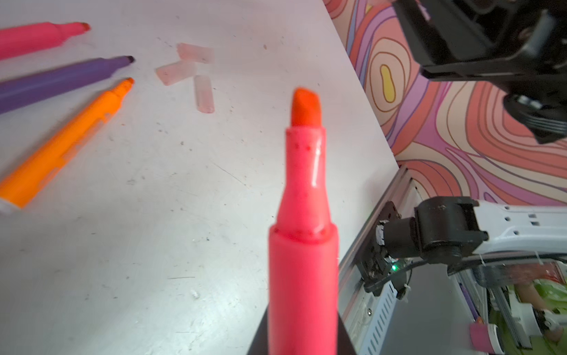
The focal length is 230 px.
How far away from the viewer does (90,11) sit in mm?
211

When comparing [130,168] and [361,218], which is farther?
[361,218]

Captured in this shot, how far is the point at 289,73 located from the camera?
38.5 cm

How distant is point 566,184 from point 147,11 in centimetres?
79.2

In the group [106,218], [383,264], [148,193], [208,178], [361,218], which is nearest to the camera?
[106,218]

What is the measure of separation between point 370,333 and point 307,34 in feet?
1.668

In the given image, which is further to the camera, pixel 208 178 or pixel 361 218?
pixel 361 218

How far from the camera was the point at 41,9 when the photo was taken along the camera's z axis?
0.189m

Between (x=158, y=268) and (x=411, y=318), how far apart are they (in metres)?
0.440

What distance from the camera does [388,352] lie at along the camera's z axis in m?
0.345

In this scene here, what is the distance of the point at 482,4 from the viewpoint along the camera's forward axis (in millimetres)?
105

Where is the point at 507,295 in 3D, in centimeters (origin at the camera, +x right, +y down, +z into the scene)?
(94.0, 45.9, 90.9)

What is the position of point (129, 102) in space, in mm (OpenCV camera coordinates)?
(-132, -61, 210)

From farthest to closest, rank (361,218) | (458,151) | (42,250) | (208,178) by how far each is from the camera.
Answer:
(458,151)
(361,218)
(208,178)
(42,250)

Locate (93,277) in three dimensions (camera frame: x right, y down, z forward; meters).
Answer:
(-0.126, 0.062, 0.165)

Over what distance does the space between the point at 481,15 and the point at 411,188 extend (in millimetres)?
582

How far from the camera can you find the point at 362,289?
0.347 meters

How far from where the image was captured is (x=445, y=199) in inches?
13.06

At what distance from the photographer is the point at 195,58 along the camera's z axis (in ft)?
0.880

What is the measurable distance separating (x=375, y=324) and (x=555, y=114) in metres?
0.319

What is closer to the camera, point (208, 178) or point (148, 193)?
point (148, 193)

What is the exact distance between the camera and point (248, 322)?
0.224 metres

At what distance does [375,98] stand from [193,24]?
0.515 m
